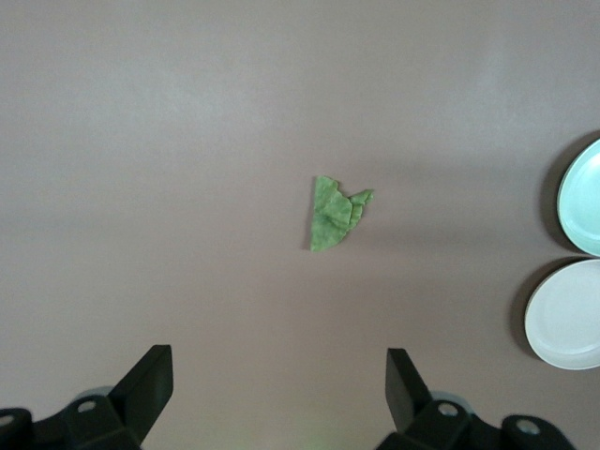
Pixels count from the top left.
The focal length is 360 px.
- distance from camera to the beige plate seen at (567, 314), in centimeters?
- 60.4 cm.
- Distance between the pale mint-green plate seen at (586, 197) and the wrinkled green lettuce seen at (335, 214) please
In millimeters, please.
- 388 mm.
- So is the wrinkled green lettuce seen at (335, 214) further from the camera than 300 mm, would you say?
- Yes.
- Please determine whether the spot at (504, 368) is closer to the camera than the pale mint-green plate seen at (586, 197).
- No.
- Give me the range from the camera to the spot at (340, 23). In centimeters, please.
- 50.6 cm.
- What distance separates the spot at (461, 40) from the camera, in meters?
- 0.510 m.
